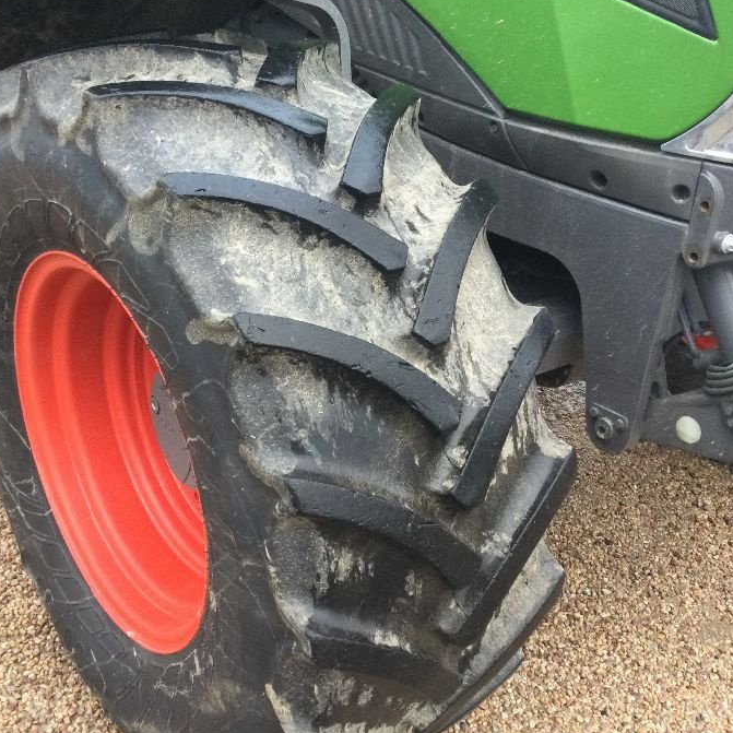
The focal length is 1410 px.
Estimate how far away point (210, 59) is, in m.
2.097
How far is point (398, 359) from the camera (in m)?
1.869
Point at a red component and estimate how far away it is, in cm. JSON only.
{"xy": [108, 453], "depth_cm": 270.6}
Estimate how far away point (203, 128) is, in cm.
198.3
